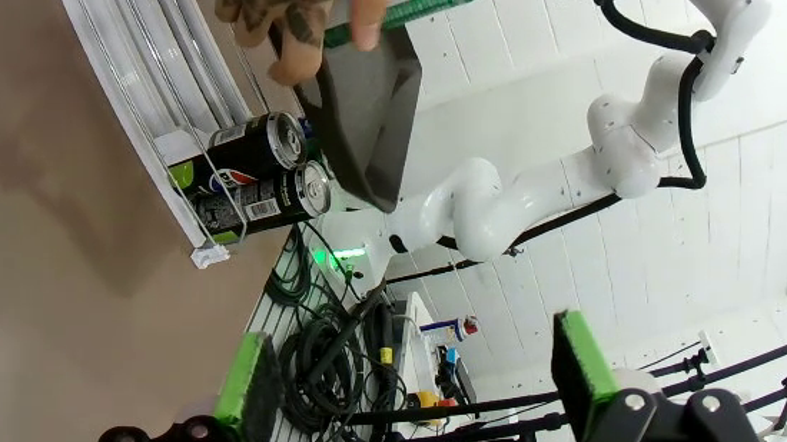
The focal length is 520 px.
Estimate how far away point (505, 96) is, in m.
2.033
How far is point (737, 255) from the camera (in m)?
2.337
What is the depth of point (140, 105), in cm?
45.5
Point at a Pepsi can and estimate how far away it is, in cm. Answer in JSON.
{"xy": [246, 152], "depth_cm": 44.0}
